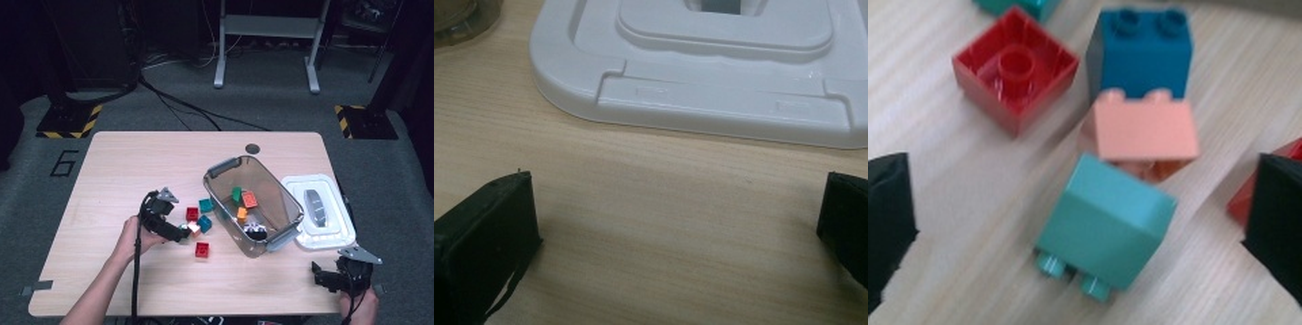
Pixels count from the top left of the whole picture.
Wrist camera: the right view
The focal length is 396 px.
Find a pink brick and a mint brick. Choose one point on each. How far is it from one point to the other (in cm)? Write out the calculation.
Pink brick: at (1145, 128), depth ≈ 12.3 cm
Mint brick: at (1106, 224), depth ≈ 11.5 cm
Gap in the image plane ≈ 3.1 cm
Depth gap = 12.3 - 11.5 = 0.8 cm
Total distance = √(gap in the image plane² + depth gap²) = √(3.1² + 0.8²) = 3.2 cm
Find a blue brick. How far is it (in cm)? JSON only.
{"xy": [1139, 51], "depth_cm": 13.6}
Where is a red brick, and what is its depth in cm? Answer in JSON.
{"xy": [1016, 69], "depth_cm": 14.4}
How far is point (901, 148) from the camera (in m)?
0.146
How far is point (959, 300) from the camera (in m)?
0.131
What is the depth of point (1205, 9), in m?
0.178
